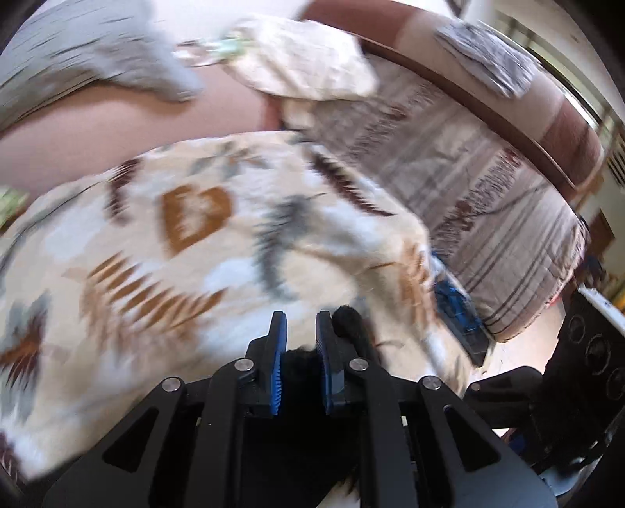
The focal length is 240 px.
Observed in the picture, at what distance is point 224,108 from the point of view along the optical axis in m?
0.43

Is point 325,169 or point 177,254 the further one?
point 325,169

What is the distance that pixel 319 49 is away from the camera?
1.363ft

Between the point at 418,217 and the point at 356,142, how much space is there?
21.8cm

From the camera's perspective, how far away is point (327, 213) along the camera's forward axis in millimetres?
328

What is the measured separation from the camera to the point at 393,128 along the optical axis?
44.7cm

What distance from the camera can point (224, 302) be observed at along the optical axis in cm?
24.3

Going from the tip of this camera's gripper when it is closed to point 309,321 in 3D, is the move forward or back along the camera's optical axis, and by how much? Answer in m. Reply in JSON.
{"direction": "forward", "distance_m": 0.132}

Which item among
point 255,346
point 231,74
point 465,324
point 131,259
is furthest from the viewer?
point 231,74

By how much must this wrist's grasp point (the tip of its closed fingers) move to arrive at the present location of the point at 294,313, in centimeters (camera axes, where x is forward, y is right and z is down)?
(13.3, -0.6, 2.9)

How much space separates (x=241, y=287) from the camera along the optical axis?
10.39 inches

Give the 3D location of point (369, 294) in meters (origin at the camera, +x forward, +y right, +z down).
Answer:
(0.304, 0.090, 0.051)

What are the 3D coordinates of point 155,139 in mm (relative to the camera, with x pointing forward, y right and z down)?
(366, -282, -226)

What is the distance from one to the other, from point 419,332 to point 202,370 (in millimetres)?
257

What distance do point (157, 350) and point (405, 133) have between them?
0.56m

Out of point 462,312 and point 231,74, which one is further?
point 231,74

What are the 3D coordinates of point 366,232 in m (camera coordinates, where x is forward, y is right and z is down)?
(0.309, 0.086, -0.030)

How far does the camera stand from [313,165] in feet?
1.57

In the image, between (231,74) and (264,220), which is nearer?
(264,220)

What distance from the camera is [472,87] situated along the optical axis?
1.102 feet

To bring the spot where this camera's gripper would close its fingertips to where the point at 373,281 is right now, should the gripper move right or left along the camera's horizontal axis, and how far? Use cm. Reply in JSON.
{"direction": "right", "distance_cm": 9.4}

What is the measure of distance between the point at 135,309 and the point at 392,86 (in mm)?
654

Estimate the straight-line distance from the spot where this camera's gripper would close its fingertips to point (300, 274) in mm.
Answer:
171

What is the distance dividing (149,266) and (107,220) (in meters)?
0.11

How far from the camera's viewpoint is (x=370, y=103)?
0.47 m

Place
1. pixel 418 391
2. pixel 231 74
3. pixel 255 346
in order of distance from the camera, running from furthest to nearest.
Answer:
pixel 231 74 → pixel 255 346 → pixel 418 391

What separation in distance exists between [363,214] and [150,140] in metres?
0.42
